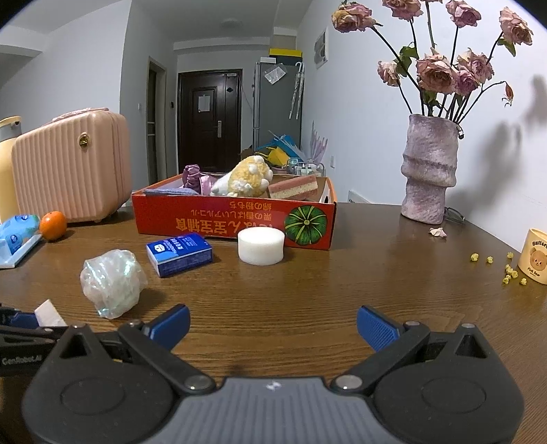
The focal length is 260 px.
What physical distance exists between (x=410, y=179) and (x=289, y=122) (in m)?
2.617

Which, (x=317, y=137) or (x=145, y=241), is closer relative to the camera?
(x=145, y=241)

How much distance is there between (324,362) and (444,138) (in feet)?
1.652

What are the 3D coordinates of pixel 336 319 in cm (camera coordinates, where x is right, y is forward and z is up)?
(6.0, 22.7, -9.2)

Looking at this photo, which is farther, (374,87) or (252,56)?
(252,56)

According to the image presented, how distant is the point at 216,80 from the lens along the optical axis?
13.627ft

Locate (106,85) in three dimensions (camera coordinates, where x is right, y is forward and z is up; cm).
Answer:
(-177.3, 204.2, 152.8)

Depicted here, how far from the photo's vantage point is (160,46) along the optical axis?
2971 mm

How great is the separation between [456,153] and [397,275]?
0.362m

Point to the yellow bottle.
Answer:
[5,163]

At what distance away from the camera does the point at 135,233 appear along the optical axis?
0.411 metres

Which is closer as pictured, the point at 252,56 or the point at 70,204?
the point at 70,204

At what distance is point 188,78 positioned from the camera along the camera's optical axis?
13.305 feet

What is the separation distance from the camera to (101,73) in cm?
197.5

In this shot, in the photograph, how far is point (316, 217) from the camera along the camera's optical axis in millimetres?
349

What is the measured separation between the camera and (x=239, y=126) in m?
4.508

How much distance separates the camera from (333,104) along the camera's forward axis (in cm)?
178.1

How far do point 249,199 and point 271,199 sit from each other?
3.0cm
